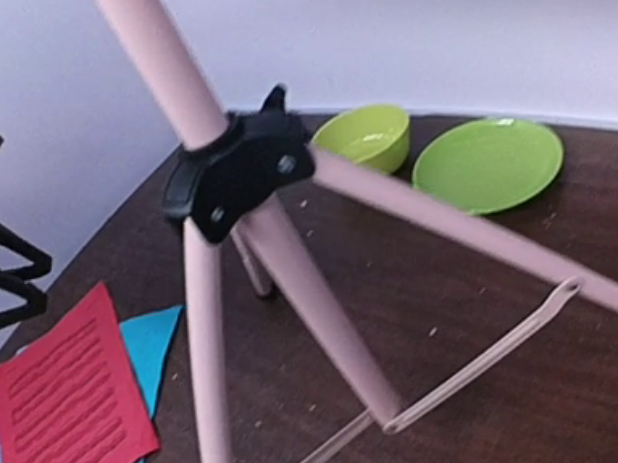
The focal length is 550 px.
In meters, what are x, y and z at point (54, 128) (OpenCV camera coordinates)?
(-0.403, -0.166, 0.795)

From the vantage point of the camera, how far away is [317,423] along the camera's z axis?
40.2 cm

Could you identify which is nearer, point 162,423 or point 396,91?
point 162,423

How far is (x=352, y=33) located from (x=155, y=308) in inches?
16.26

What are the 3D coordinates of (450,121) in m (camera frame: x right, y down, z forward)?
(0.163, -0.130, 0.618)

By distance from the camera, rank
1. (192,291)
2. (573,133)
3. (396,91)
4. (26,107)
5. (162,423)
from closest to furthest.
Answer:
(192,291) < (162,423) < (573,133) < (396,91) < (26,107)

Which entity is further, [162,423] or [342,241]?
[342,241]

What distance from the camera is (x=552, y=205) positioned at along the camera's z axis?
0.459 meters

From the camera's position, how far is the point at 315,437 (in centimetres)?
39.2

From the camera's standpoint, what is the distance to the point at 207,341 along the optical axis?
0.671 feet

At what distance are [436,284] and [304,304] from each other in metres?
0.227

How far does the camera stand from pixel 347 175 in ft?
0.691

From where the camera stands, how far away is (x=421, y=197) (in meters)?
0.222

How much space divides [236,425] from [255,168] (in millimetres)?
298

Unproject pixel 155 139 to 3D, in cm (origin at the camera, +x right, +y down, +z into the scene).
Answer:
(-27.2, -16.3, 93.9)

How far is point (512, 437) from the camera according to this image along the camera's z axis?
0.326 metres

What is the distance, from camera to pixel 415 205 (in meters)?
0.221

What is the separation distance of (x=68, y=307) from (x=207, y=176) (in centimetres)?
58.9

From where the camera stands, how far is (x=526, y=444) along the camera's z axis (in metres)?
0.317

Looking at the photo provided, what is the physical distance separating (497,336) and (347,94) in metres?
0.466

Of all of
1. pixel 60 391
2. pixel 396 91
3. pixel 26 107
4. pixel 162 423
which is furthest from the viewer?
pixel 26 107

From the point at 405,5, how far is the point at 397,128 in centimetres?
14.9

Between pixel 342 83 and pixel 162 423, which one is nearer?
pixel 162 423
